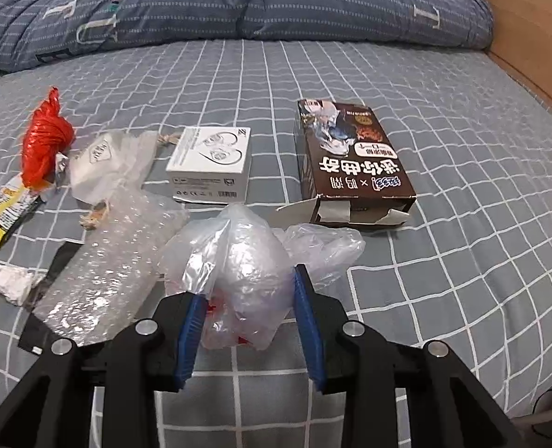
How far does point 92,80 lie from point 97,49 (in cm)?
25.2

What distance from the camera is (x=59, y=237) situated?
0.753 feet

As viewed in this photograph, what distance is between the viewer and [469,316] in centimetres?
20.1

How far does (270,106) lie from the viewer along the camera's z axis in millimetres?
394

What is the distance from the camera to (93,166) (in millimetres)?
253

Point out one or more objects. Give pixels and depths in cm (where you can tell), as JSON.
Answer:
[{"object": "wooden bed board", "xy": [549, 54]}, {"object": "grey checked bed sheet", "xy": [456, 227], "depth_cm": 26.4}, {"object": "brown carton", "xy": [353, 166], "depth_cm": 24.3}, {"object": "white box", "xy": [211, 166], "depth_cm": 24.2}, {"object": "bubble wrap roll", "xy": [106, 273], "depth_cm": 17.3}, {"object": "blue folded quilt", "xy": [237, 3], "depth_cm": 55.5}]

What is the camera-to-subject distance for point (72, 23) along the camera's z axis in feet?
1.697

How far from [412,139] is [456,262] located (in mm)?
194

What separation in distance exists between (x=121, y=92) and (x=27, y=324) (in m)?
0.438

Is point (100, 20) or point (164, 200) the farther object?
point (100, 20)

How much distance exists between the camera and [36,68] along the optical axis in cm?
59.5

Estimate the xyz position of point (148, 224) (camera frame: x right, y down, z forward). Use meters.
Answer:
(-0.097, 0.001, 0.204)

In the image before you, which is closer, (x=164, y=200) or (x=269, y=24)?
(x=164, y=200)

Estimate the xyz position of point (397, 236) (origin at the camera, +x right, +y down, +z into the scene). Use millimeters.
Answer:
(116, 13, 257)

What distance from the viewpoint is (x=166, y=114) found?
0.371m

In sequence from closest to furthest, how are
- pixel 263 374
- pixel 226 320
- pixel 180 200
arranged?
pixel 226 320 → pixel 263 374 → pixel 180 200

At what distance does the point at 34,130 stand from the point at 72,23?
1.994 ft

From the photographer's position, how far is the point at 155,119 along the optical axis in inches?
14.19
